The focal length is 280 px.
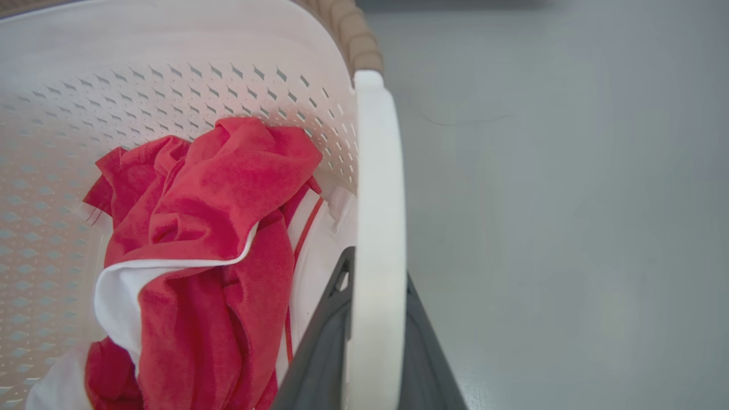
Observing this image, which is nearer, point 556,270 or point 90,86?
point 90,86

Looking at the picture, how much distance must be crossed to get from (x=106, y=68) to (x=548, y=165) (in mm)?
283

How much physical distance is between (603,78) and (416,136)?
0.512ft

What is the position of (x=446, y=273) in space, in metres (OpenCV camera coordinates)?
(0.061, 0.051, 0.209)

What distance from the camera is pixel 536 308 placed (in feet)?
0.65

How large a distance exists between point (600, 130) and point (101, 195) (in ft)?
1.24

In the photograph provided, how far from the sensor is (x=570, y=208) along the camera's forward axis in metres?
0.21

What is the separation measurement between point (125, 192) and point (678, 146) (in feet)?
1.35

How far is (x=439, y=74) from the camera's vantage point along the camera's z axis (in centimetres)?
23.5

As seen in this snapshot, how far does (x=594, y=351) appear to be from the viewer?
188mm

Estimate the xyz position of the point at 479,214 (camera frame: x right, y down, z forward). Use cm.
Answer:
(8.7, 0.8, 21.3)

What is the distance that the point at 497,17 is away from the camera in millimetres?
234

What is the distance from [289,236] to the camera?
0.484 ft

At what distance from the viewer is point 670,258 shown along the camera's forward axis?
0.628 feet

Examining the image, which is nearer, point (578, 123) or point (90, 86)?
point (90, 86)

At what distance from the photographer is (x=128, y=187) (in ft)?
0.65

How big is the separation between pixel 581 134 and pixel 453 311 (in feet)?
0.55

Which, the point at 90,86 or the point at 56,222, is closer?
the point at 90,86

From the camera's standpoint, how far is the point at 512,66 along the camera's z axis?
0.748ft

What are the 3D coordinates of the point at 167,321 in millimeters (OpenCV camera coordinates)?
(-85, 50, 119)

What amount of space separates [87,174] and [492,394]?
0.33 meters
